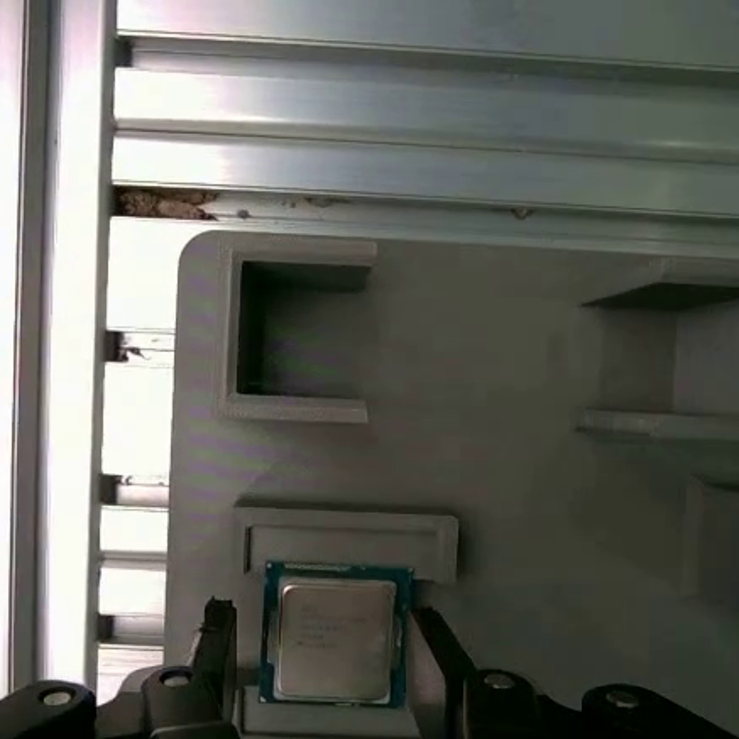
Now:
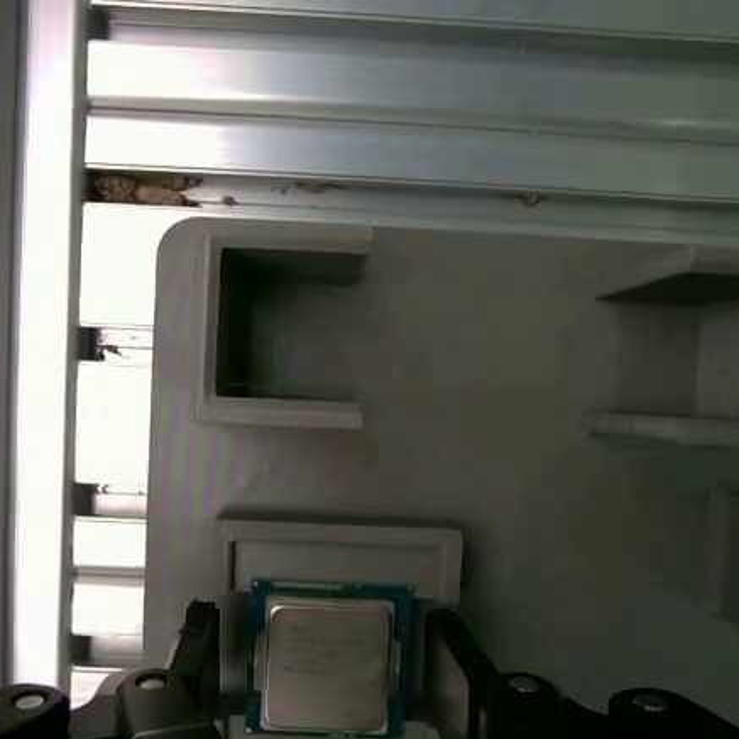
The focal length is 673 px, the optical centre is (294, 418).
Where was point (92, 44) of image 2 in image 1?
[118, 71]
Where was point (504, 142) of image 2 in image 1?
[497, 161]
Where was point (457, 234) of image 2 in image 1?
[453, 245]
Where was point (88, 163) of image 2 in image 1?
[115, 179]
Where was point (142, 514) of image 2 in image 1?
[164, 503]
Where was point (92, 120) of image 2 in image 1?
[118, 141]
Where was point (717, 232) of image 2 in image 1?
[693, 243]
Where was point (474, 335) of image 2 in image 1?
[469, 338]
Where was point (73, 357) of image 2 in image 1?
[100, 358]
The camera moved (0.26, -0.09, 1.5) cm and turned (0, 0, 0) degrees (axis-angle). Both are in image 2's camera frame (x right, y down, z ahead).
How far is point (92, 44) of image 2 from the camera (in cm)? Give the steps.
In image 1: (118, 71)
Lens distortion: small
Corrected for the turn = (118, 71) rotated by (0, 0, 0) degrees = (118, 71)
Shift in y = 71 - 44 = 27 px
Pixels from centre = 71 - 418 = -347 px
Depth = (focal length × move down - pixels from centre × move ahead) / shift = (673 × (-0.09) - (-347) × 1.5) / 27 = (-60.57 - (-520.5)) / 27 = 459.93 / 27 = 17.0 cm
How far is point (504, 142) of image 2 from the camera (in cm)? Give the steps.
In image 1: (497, 161)
Lens distortion: small
Corrected for the turn = (497, 161) rotated by (0, 0, 0) degrees = (497, 161)
Shift in y = 161 - 142 = 19 px
Pixels from centre = 161 - 418 = -257 px
Depth = (focal length × move down - pixels from centre × move ahead) / shift = (673 × (-0.09) - (-257) × 1.5) / 19 = (-60.57 - (-385.5)) / 19 = 324.93 / 19 = 17.1 cm
